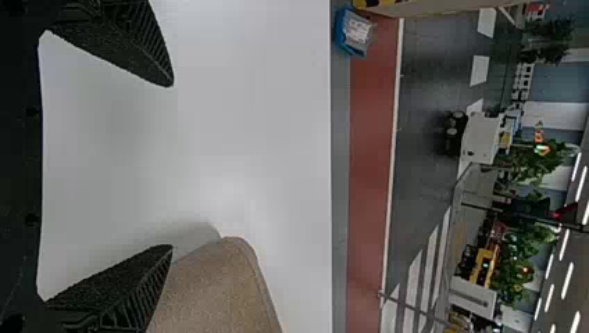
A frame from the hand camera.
what is distance of the surface at (411, 47) to the camera Seen from the camera, the surface at (411, 47) lies at a depth of 291.9 centimetres.
How far into the scene is the surface at (550, 53), counting from the camera? The image puts the surface at (550, 53) at a depth of 1061.6 centimetres.
For this image, determine the depth of the surface at (192, 239). Seen from the camera, the surface at (192, 239) lies at a depth of 30.3 centimetres.
distance camera the surface at (286, 101) The camera depth at the surface at (286, 101) is 37.8 centimetres.
Compare the surface at (296, 211) with the surface at (553, 235): which one is closer to the camera? Out of the surface at (296, 211) and the surface at (553, 235), closest to the camera is the surface at (296, 211).
How far apart, point to point, are the surface at (296, 211) and the surface at (553, 235)? The 3D distance between the surface at (296, 211) and the surface at (553, 235) comes to 1272.7 centimetres.
